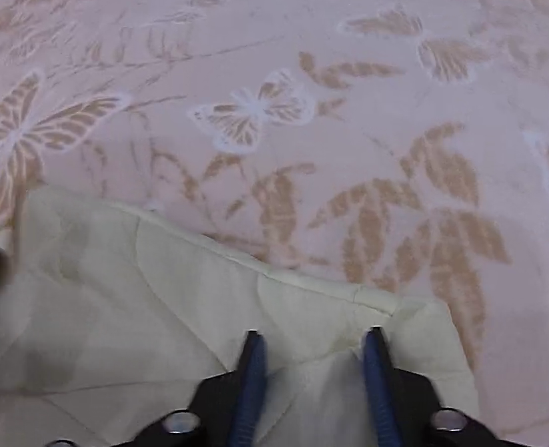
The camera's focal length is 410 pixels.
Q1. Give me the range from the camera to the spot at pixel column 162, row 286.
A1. Looking through the camera, the spot at pixel column 162, row 286 is about 6.2 inches away.

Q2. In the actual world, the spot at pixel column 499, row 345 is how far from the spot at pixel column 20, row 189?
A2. Measured point to point, the spot at pixel column 499, row 345 and the spot at pixel column 20, row 189 are 10.0 inches apart.

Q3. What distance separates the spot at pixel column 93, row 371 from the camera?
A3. Relative to the camera, the spot at pixel column 93, row 371 sits at a depth of 5.5 inches.

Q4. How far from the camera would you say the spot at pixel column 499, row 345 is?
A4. Relative to the camera, the spot at pixel column 499, row 345 sits at a depth of 5.3 inches.

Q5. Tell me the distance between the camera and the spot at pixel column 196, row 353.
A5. The distance between the camera and the spot at pixel column 196, row 353 comes out to 5.5 inches.

